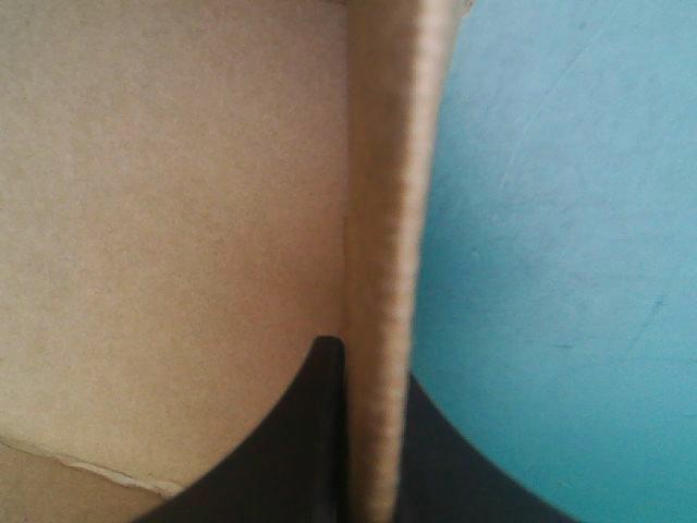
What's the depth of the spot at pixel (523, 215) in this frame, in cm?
20.2 cm
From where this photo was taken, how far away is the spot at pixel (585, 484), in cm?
21.1 cm
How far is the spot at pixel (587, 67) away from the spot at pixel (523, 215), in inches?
2.2 in
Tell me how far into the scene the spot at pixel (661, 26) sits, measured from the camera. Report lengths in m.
0.190 m
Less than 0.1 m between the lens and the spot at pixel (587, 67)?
no
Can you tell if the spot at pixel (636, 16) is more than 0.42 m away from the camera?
no
